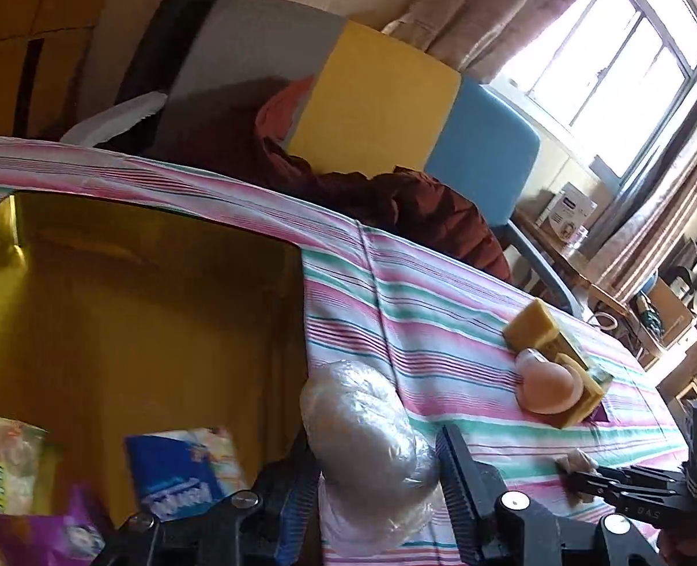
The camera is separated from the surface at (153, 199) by 33 centimetres.
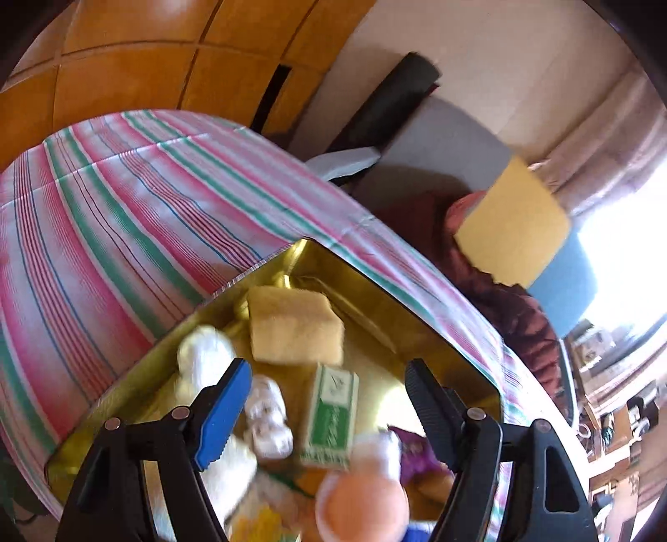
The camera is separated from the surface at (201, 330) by 14 centimetres.
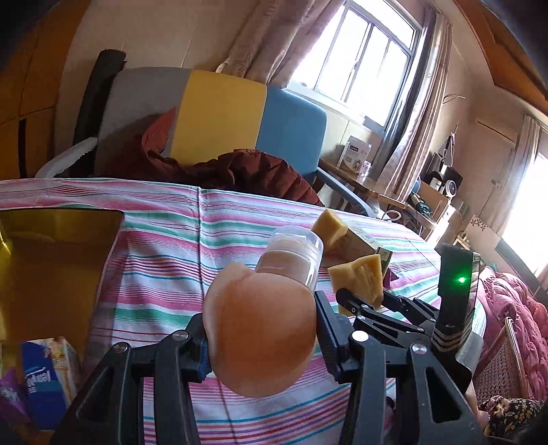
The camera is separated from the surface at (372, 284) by 22 centimetres.
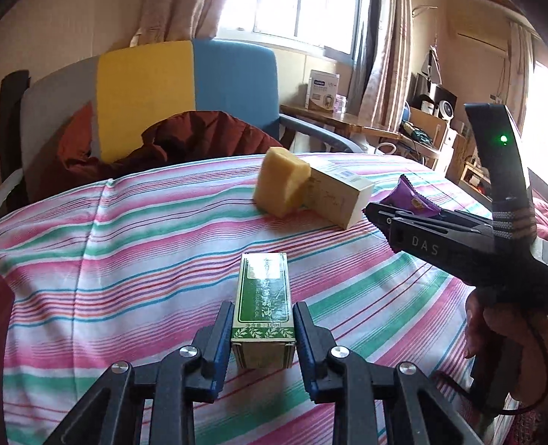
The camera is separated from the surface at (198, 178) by 31 centimetres.
